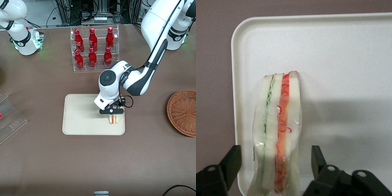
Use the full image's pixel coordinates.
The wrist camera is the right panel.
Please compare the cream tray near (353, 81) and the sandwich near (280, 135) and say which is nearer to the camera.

The sandwich

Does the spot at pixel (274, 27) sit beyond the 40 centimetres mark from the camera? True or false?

False

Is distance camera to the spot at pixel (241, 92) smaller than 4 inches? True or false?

False

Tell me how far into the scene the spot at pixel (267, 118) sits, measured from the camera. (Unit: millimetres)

159 millimetres

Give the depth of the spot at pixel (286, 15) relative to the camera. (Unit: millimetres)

211 millimetres

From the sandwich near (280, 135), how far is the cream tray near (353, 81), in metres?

0.127 metres

